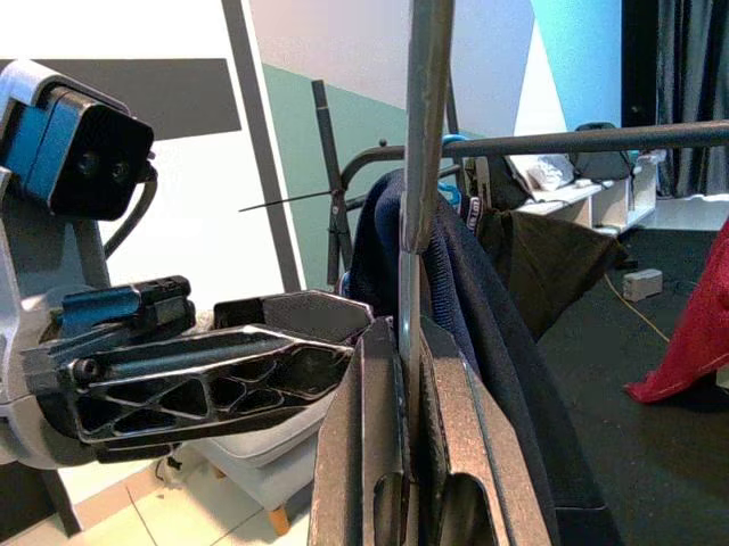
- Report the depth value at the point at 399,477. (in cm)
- ~6.4 cm
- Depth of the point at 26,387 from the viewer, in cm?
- ~12.5 cm
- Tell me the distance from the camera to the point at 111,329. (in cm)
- ~13.5 cm
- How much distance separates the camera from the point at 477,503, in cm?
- ~6.4 cm
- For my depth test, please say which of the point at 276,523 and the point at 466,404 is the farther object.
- The point at 276,523
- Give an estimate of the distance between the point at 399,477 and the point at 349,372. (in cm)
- ~2.3 cm
